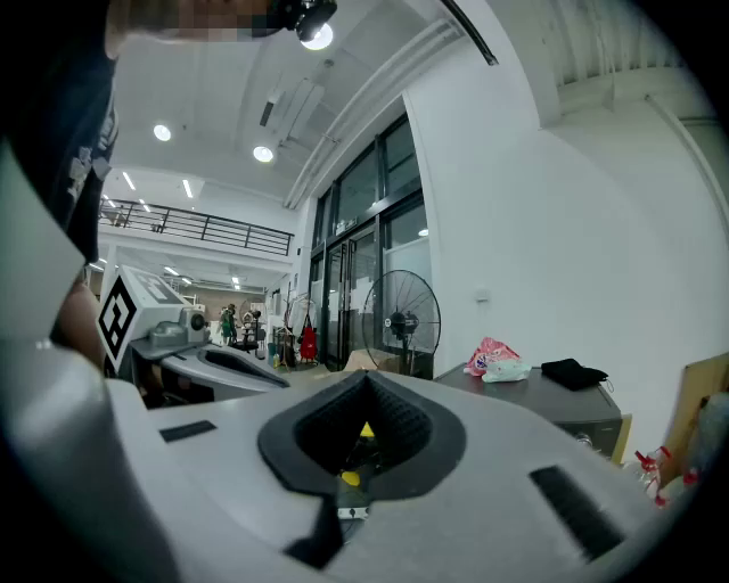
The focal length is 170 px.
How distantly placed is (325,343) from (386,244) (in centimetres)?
226.1

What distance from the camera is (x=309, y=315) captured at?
11.025ft

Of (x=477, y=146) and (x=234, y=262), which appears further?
(x=234, y=262)

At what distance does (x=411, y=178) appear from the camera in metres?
2.30

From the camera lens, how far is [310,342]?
3086 mm

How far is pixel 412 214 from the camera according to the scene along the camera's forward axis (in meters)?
2.18

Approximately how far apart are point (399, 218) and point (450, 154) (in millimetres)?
1182

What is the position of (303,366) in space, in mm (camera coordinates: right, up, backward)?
(-1189, -1521, -3032)

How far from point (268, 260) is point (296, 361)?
116.15 inches

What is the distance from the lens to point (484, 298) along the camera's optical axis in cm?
102.4

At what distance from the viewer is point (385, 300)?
2.19 m

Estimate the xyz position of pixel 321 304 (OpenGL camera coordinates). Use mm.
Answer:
(-906, -364, -3493)

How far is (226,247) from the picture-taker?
148.06 inches

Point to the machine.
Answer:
[547,399]

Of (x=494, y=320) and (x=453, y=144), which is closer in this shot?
(x=494, y=320)

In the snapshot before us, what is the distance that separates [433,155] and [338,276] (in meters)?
2.48

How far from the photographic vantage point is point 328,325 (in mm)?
3388

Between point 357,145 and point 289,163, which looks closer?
point 357,145
